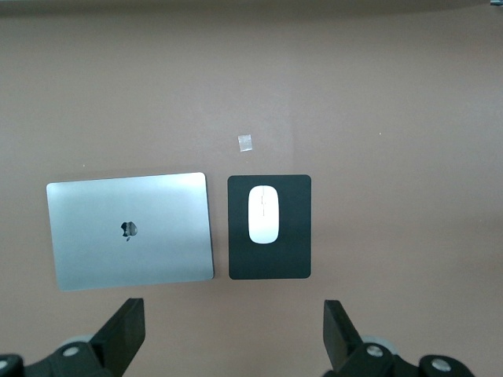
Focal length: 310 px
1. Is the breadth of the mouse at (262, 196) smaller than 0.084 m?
yes
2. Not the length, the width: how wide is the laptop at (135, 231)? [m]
0.209 m
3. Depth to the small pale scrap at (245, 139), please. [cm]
59.1 cm
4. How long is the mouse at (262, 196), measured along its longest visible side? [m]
0.115 m
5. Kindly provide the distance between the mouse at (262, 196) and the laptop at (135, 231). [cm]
25.5 cm
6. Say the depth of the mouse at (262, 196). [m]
0.598 m
